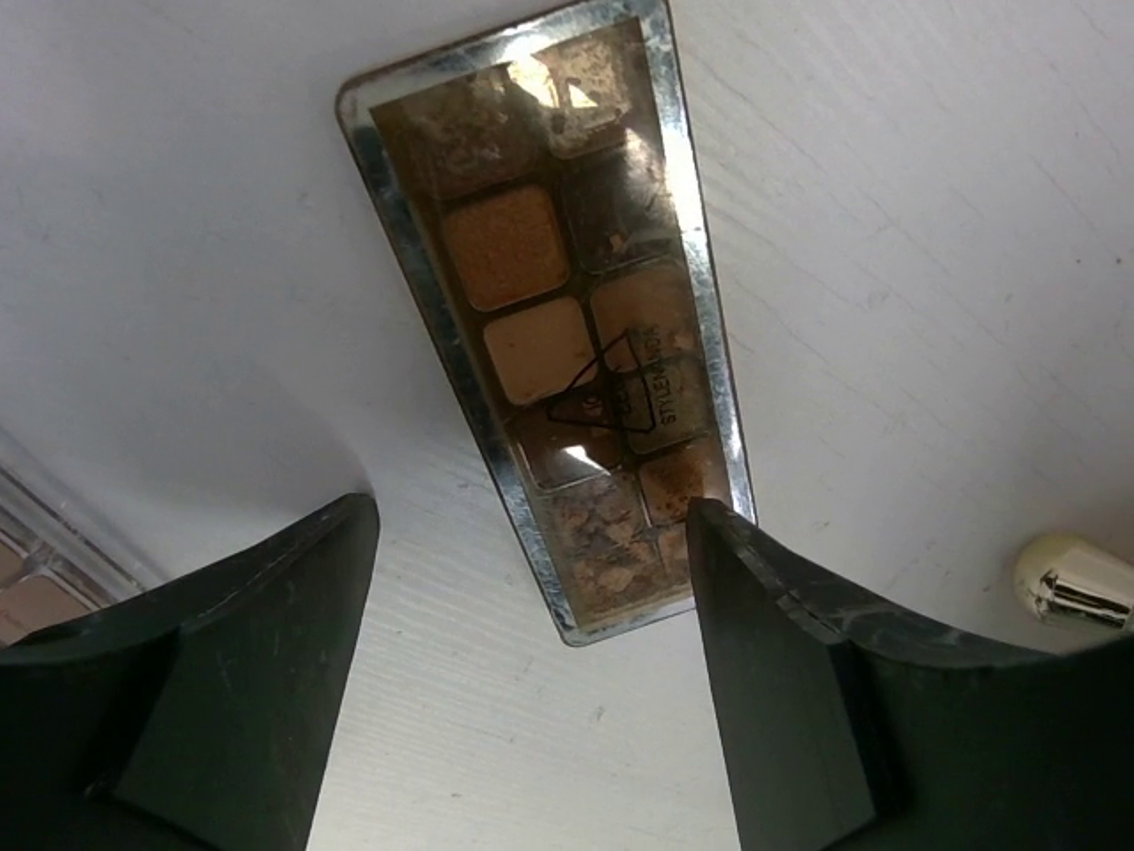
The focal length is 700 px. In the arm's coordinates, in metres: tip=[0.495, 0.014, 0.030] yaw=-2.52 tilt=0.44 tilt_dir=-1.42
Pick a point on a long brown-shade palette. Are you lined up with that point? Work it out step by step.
Long brown-shade palette: pixel (564, 346)
Going straight down, the gripper lands at: (528, 508)
Gap right in the picture ~ 0.007 m
Gap up in the picture ~ 0.037 m
Picture right, in the arm's axes = (cos(yaw), sin(yaw)) = (cos(-2.52), sin(-2.52)) = (-0.813, -0.582)
Picture up, in the arm's axes = (-sin(yaw), cos(yaw)) = (0.582, -0.813)
Move = gap right * picture right + gap up * picture up = 0.007 * (-0.813, -0.582) + 0.037 * (0.582, -0.813) = (0.016, -0.034) m
New position = tip + move = (0.495, 0.014) + (0.016, -0.034) = (0.511, -0.020) m
Distance to move = sqrt(0.016**2 + (-0.034)**2) = 0.038 m
Lined up (within 0.02 m)? 0.038 >= 0.02, so no
